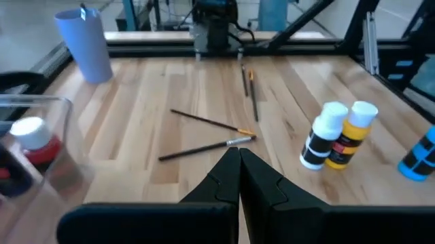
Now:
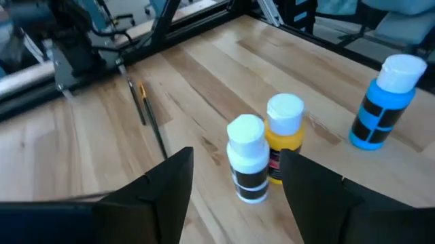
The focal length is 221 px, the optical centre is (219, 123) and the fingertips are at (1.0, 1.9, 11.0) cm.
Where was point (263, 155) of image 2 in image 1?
[339, 130]
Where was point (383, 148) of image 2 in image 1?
[423, 182]
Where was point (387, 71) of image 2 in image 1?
out of view
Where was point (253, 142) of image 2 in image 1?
[339, 117]
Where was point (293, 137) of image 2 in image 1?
[360, 129]
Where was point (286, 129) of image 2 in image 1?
[359, 122]
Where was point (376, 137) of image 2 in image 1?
[421, 168]
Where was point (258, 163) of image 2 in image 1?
[333, 134]
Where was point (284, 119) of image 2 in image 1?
[362, 114]
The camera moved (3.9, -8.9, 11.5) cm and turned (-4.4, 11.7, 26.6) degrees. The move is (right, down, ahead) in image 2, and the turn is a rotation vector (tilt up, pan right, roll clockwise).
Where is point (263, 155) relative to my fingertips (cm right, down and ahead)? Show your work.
In image 1: (339, 130)
Lens distortion: small
With the camera's turn undone = (339, 130) rotated by (4.4, -11.7, -26.6) degrees = (276, 73)
Shift in y = 73 − 155 = -82 px
Pixels from centre = 73 − 123 = -50 px
Depth = (focal length × move down − pixels from centre × move ahead) ÷ shift = (221 × (-8.9) − (-50) × 11.5) ÷ (-82) = (-1966.9 − (-575)) ÷ (-82) = -1391.9 ÷ (-82) = 17.0 cm
Right of the camera = (x − centre x) × depth ÷ focal length = (263 − 219) × 17.0 ÷ 221 = 3.4 cm
Down from the camera = (y − centre y) × depth ÷ focal length = (155 − 123) × 17.0 ÷ 221 = 2.5 cm
Offset = (right, down, depth) − fingertips = (3.4, 2.5, 17.0) − (1.0, 1.9, 11.0) = (2.4, 0.6, 6.0) cm
If I closed now, would that point be between the fingertips? no
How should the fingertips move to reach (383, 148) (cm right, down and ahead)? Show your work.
In image 1: (423, 182)
Lens distortion: small
With the camera's turn undone = (423, 182) rotated by (4.4, -11.7, -26.6) degrees = (353, 84)
Shift in y = 84 − 148 = -64 px
Pixels from centre = 84 − 123 = -39 px
Depth = (focal length × move down − pixels from centre × move ahead) ÷ shift = (221 × (-8.9) − (-39) × 11.5) ÷ (-64) = (-1966.9 − (-448.5)) ÷ (-64) = -1518.4 ÷ (-64) = 23.7 cm
Right of the camera ≈ 17.8 cm
Down from the camera ≈ 2.7 cm
Offset = (right, down, depth) − fingertips = (17.8, 2.7, 23.7) − (1.0, 1.9, 11.0) = (16.8, 0.8, 12.7) cm
If I closed now, would that point be between the fingertips? no
